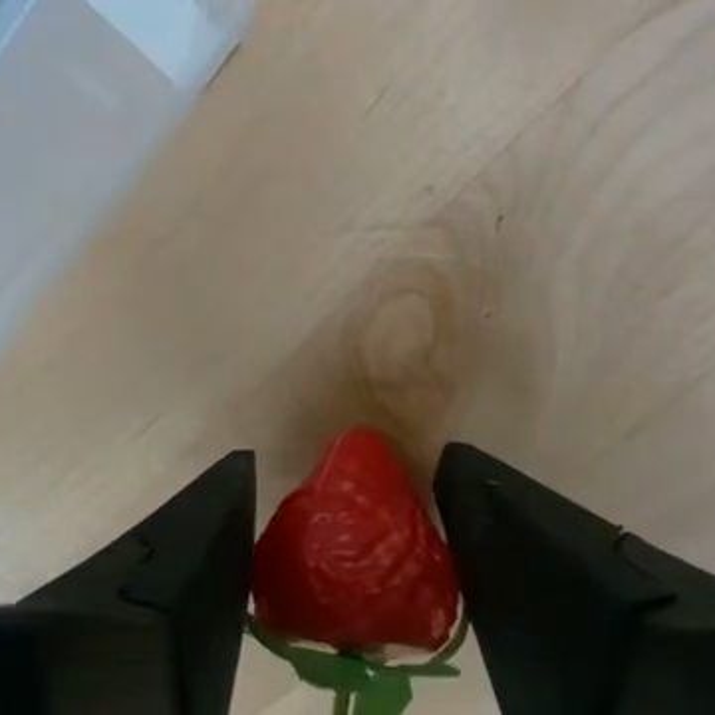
[request] Up or down in the image to point at the green leaves located at (360, 678)? Tell me briefly.
[reply] The answer is down.
[request] Is the red strawberry located at (354, 547) inside 2 inches of the manipulator's finger tips? (Y/N)
[reply] Y
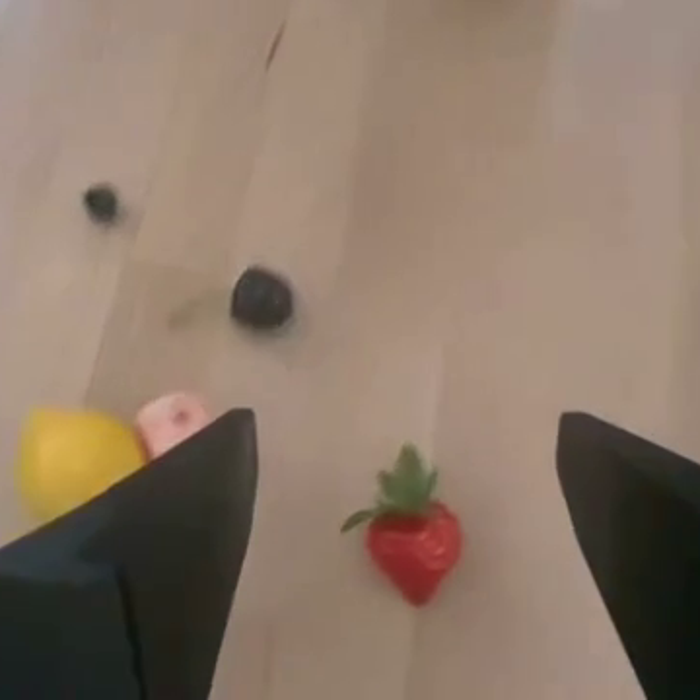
[request] Up or down in the image to point at the red strawberry located at (413, 545)? Tell me briefly.
[reply] The answer is down.
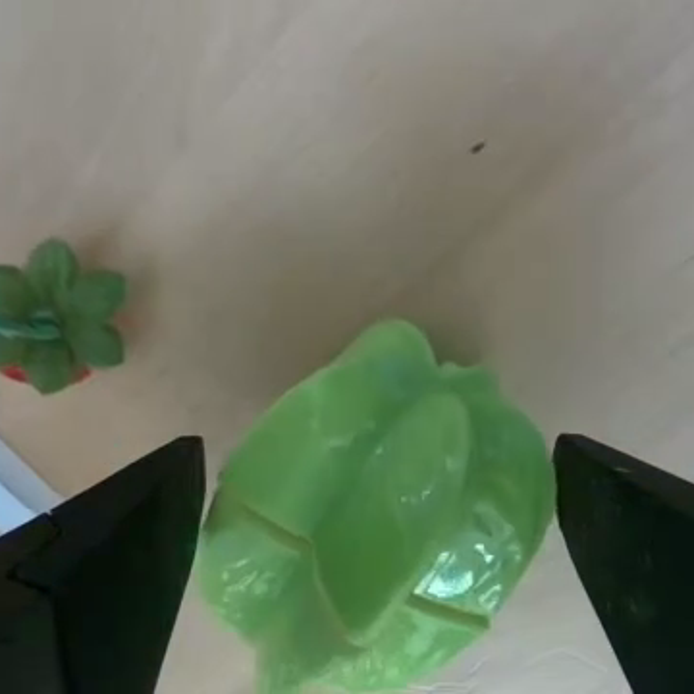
[request] Up or down in the image to point at the green-capped berry located at (49, 320)? Tell me briefly.
[reply] The answer is up.
